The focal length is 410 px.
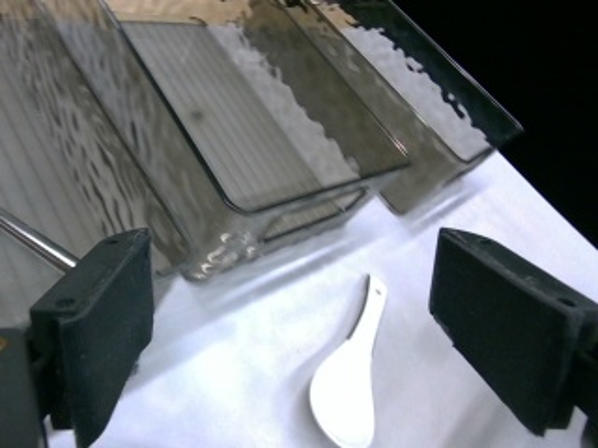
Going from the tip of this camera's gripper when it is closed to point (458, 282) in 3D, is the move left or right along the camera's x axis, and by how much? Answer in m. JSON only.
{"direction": "right", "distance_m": 0.036}

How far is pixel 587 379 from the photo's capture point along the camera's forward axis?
0.228ft

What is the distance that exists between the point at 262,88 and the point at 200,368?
25.2cm

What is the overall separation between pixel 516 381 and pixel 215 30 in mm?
397

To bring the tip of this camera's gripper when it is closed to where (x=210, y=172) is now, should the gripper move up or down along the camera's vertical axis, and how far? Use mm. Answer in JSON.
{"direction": "up", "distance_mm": 32}

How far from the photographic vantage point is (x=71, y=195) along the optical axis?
8.86 inches

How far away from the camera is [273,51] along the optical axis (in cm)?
34.3

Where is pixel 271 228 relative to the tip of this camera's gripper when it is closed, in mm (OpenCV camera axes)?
(-14, -5, 109)

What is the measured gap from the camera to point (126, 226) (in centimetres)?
19.8

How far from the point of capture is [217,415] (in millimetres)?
201

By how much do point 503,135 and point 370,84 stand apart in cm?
17.6

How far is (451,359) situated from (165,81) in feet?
1.004

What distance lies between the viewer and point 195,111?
316 mm

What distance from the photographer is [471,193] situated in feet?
1.521

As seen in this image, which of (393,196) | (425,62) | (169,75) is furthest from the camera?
(425,62)

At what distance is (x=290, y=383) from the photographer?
0.757 ft

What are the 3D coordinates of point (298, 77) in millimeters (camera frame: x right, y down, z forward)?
(-1, -120, 331)

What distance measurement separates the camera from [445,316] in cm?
9.9

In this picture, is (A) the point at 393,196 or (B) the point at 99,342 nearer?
(B) the point at 99,342

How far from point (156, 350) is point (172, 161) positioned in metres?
0.099

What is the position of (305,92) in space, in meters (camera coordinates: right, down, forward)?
(0.005, -0.107, 0.330)

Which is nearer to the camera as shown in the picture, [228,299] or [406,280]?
[228,299]

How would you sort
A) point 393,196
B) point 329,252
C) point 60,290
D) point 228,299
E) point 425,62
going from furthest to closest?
point 425,62 > point 393,196 > point 329,252 > point 228,299 > point 60,290

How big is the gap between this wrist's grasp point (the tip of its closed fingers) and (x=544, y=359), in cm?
6.1

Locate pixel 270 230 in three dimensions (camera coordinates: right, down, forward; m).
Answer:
(-0.016, 0.004, 0.225)

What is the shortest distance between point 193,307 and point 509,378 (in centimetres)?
17.7

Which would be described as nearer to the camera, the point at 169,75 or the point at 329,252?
the point at 329,252
